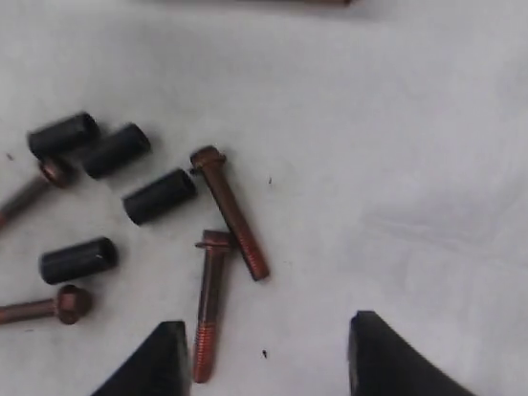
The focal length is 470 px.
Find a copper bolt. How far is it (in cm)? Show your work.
Pixel: (216, 243)
Endpoints: (194, 379), (216, 231)
Size in the image = √((216 − 194)² + (379 − 231)²) = 150 px
Physical size ≈ 9.6 cm
Distance from the camera = focal length × physical size ÷ size in the image = 470 × 9.6 ÷ 150 = 30.1 cm
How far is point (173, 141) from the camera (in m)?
0.377
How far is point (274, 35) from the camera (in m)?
0.384
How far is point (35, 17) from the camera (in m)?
0.474
